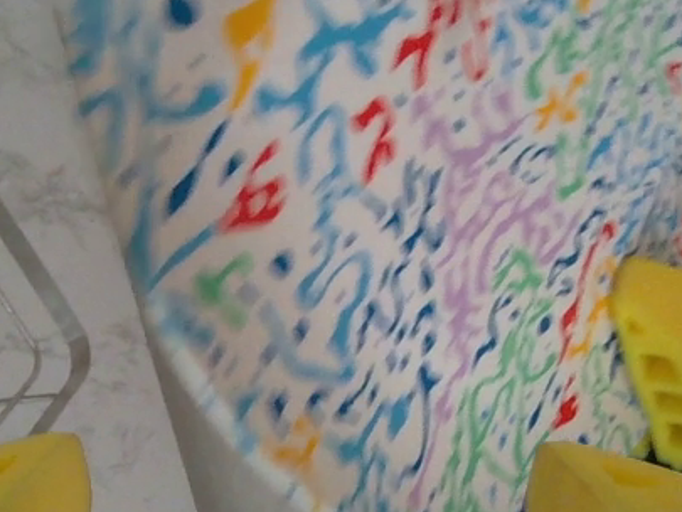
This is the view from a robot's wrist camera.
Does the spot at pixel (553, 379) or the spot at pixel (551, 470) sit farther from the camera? The spot at pixel (553, 379)
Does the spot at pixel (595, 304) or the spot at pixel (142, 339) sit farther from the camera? The spot at pixel (142, 339)
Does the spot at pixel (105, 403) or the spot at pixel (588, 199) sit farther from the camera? The spot at pixel (105, 403)
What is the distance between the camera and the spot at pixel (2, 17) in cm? 58.3 cm
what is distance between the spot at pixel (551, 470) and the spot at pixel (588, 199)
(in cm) 10.7 cm
